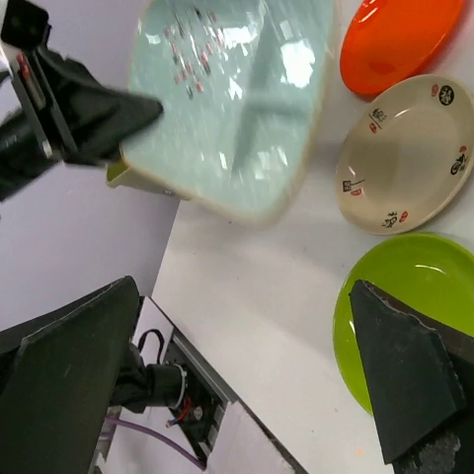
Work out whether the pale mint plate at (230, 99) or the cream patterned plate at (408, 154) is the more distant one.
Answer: the cream patterned plate
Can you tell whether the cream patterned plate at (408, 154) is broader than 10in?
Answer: no
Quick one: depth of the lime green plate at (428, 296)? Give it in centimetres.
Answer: about 30.5cm
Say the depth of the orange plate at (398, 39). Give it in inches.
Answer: about 15.6in
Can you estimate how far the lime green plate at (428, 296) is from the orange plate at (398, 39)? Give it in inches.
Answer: about 10.6in
